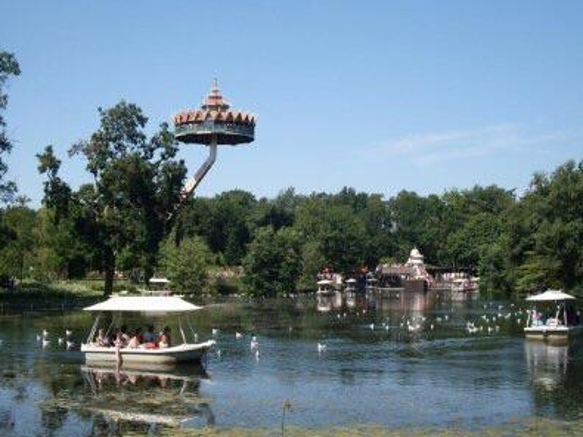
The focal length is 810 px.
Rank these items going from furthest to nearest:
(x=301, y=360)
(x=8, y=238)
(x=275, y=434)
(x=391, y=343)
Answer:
(x=8, y=238) > (x=391, y=343) > (x=301, y=360) > (x=275, y=434)

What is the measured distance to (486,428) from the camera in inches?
838

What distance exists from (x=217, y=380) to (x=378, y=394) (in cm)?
623

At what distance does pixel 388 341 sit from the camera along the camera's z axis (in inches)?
1756

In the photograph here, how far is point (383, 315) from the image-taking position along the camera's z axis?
66.7 metres

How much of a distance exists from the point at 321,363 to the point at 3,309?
3702cm

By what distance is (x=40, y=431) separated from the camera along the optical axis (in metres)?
20.2

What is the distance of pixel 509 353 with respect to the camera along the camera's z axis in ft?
128

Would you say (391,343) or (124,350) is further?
(391,343)

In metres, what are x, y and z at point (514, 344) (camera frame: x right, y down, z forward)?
(11.84, 6.72, 43.05)

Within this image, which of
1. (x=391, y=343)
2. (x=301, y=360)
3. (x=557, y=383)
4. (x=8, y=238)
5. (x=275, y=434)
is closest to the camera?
(x=275, y=434)

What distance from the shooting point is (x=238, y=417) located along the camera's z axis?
74.2ft

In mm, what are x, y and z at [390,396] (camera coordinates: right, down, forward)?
(3243, 5840, 26455)

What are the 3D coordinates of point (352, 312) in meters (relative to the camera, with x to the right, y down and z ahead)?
(5.28, 8.19, 70.46)

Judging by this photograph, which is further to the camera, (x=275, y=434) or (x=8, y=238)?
(x=8, y=238)

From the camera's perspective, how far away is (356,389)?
28013mm

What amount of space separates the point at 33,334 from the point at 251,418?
25987 millimetres

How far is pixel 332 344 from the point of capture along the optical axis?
42.9 m

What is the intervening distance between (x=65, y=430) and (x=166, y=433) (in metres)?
2.62

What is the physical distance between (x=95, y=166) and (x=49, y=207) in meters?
6.25

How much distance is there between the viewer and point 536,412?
23.8 m

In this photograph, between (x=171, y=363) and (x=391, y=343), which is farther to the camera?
(x=391, y=343)

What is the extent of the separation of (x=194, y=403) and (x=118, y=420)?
318 centimetres
